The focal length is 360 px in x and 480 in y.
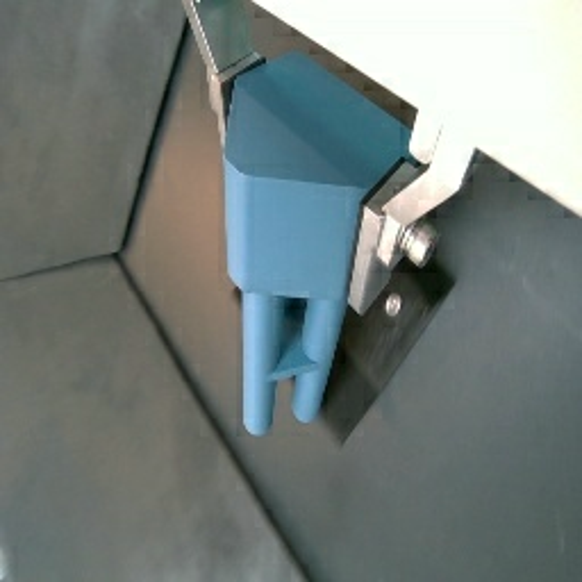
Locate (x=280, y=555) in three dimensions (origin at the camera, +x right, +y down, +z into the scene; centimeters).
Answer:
(-0.3, 17.5, 31.1)

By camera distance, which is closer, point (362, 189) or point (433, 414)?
point (362, 189)

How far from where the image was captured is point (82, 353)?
386 mm

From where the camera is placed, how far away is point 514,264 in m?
0.205

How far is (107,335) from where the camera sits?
0.392m

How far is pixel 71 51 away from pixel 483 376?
39.7cm

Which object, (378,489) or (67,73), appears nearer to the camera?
(378,489)

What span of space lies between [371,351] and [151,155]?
0.276 metres

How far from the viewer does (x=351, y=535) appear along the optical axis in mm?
286

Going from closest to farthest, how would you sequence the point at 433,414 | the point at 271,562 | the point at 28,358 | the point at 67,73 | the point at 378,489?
the point at 433,414
the point at 378,489
the point at 271,562
the point at 67,73
the point at 28,358

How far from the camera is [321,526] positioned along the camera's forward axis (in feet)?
0.990

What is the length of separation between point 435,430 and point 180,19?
33.3 cm

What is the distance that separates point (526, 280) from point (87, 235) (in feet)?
1.379

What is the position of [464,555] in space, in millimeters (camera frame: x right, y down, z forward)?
(122, 134, 237)

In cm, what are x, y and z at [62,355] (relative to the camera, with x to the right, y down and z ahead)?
(-24.4, 5.4, 38.7)

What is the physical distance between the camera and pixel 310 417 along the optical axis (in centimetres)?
22.8

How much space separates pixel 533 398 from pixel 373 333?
97 mm

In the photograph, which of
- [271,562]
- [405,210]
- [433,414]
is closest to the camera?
[405,210]

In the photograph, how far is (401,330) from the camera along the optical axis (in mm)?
240

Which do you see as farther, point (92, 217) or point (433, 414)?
point (92, 217)

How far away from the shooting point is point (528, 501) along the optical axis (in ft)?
0.699

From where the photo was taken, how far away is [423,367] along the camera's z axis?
24.0 cm

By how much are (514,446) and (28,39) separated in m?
0.460
